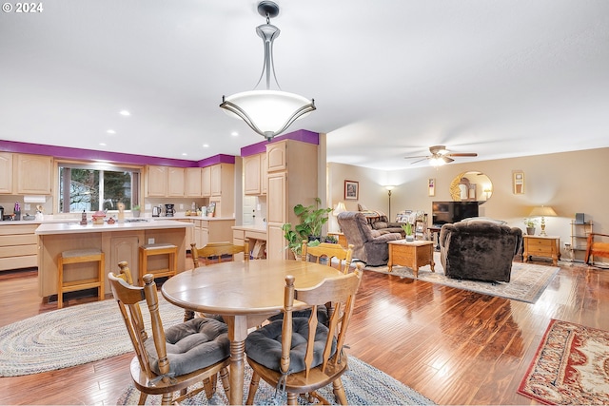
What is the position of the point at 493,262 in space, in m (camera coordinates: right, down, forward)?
(2.76, 0.88, 4.07)

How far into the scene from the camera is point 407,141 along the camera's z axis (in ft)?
16.9

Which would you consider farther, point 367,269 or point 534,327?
point 367,269

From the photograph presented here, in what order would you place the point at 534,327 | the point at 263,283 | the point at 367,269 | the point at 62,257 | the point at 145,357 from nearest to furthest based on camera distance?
the point at 145,357, the point at 263,283, the point at 534,327, the point at 62,257, the point at 367,269

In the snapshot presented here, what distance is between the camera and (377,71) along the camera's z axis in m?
2.48

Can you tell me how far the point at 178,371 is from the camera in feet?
4.01

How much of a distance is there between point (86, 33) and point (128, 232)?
2.66m

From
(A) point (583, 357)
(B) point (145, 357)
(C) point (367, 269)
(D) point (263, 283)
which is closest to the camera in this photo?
(B) point (145, 357)

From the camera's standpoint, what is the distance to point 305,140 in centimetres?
434

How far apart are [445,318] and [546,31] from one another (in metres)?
2.58

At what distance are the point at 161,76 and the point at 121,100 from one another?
0.92 m

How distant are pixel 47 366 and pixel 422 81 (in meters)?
3.87

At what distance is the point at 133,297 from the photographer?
1.15m

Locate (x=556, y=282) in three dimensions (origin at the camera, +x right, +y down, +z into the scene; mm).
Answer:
(3805, 1208, 4211)

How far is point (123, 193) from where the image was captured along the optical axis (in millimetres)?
6633

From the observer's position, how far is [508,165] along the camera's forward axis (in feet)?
22.1

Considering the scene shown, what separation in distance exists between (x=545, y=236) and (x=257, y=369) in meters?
6.94

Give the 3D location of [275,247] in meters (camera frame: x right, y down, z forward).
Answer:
(-0.45, 0.69, 4.30)

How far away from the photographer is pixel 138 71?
2461mm

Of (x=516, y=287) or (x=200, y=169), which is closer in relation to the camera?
(x=516, y=287)

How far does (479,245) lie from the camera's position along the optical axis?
13.5 ft

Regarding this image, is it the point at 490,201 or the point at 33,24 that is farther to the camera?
the point at 490,201

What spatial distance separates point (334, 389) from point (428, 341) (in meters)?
1.40
